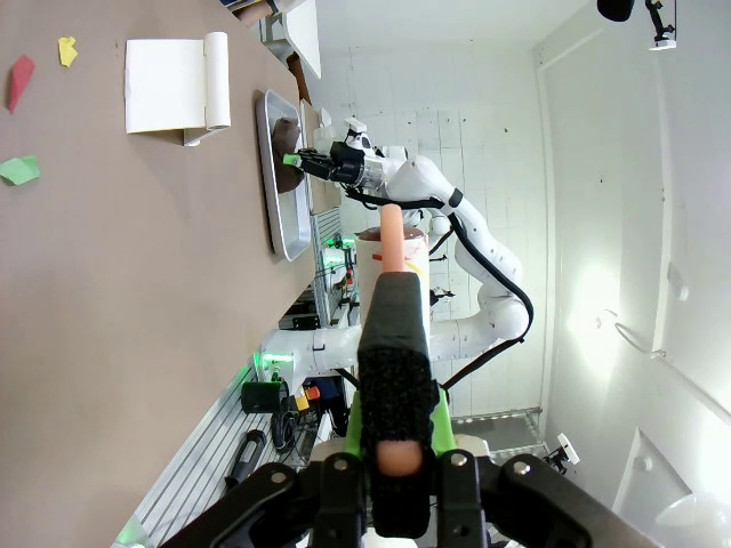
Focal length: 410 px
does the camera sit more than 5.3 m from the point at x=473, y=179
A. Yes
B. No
B
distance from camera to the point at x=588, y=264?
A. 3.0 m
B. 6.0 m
A
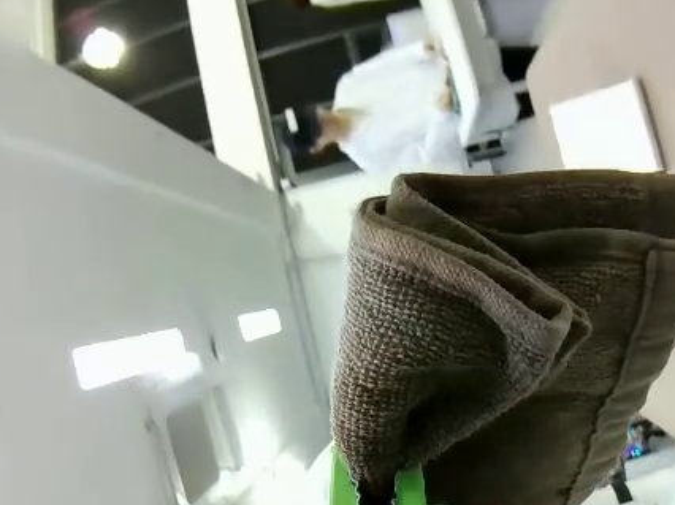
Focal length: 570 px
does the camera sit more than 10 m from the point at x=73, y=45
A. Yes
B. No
B
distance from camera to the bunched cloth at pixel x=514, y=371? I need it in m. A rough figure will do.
0.1 m
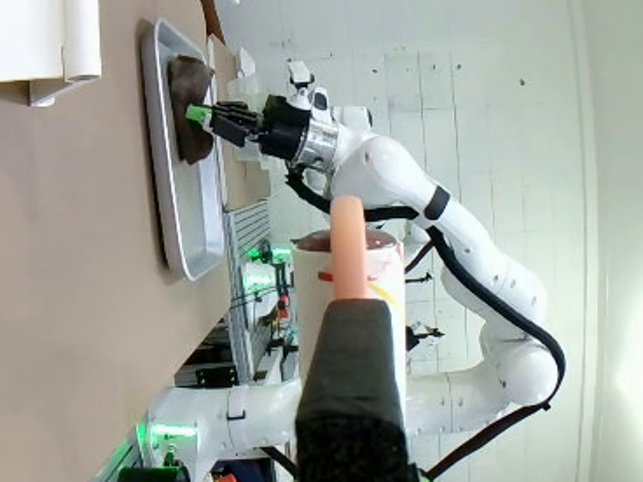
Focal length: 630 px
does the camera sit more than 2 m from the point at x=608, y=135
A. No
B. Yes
B
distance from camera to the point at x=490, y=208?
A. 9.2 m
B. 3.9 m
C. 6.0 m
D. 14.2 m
B
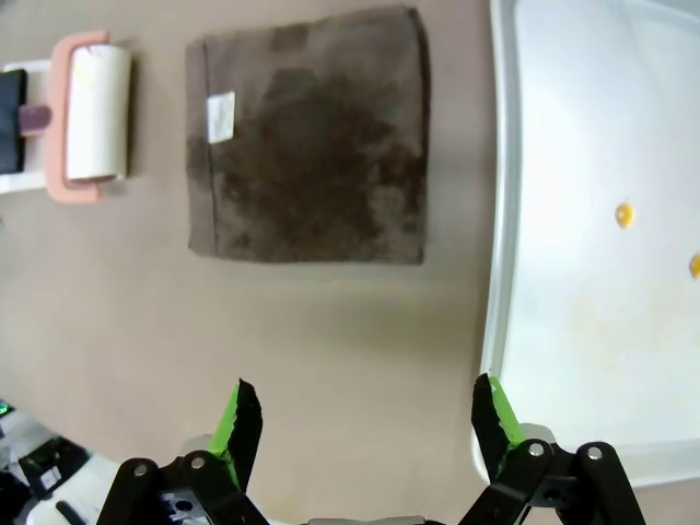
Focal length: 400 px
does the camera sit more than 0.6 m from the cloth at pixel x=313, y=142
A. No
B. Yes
A
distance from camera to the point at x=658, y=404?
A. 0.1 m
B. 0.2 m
B
